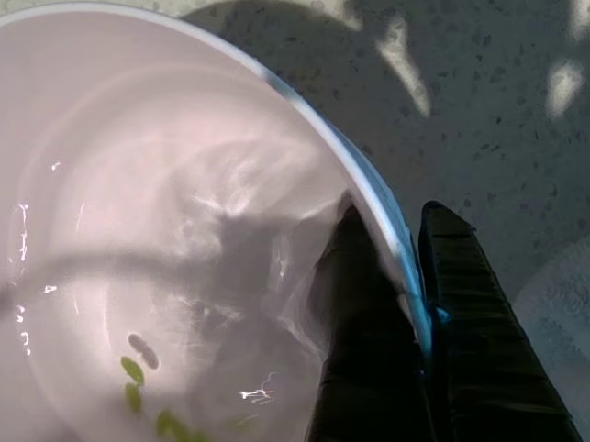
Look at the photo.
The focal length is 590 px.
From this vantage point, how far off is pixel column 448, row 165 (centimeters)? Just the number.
17.8

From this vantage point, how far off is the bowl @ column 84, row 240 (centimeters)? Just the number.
17.2

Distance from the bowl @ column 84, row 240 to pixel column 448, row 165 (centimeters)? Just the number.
10.7

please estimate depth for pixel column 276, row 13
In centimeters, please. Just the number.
19.3

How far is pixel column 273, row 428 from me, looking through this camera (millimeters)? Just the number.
159

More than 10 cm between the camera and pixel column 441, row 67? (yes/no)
yes

